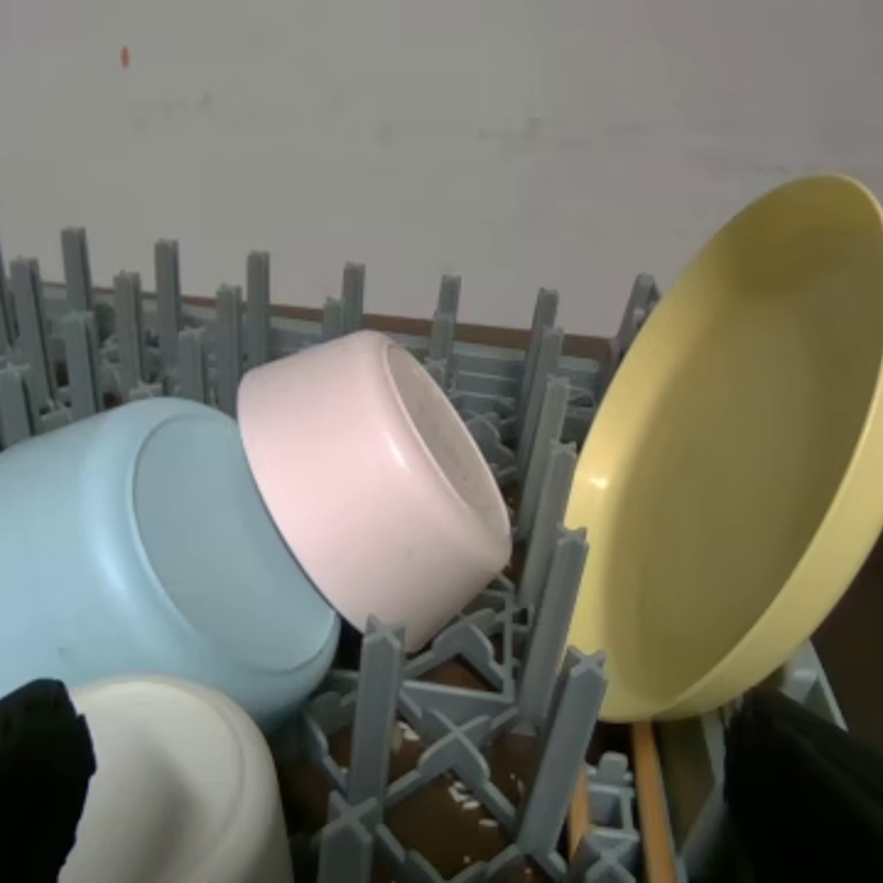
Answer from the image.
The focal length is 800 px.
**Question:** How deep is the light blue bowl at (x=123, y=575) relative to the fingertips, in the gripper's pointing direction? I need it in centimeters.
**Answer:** Around 8.6 centimeters forward.

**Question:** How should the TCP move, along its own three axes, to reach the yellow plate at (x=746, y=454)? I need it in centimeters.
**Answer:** In the tool frame, the offset from the fingertips to the yellow plate at (x=746, y=454) is 11.6 centimeters right, 5.1 centimeters down and 17.1 centimeters forward.

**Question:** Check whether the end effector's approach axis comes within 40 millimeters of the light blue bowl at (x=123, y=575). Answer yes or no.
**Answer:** no

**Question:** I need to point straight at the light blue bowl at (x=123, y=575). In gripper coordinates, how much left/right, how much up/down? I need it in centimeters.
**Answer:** It's 6.7 centimeters left and 4.0 centimeters down in the gripper's frame.

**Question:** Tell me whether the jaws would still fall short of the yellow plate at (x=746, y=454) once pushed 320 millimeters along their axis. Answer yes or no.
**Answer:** no

